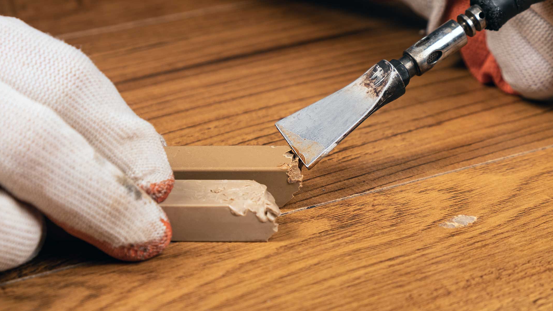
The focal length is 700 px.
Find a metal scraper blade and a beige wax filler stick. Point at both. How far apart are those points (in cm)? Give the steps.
Metal scraper blade: at (340, 114), depth ≈ 21.4 cm
Beige wax filler stick: at (239, 167), depth ≈ 21.1 cm
Gap in the image plane ≈ 3.4 cm
Depth gap = 21.4 - 21.1 = 0.3 cm
Total distance = sqrt(gap in the image plane^2 + depth gap^2) = sqrt(3.4^2 + 0.3^2) = 3.4 cm
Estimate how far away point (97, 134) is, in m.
0.189
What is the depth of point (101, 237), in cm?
18.8
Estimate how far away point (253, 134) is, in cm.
26.4
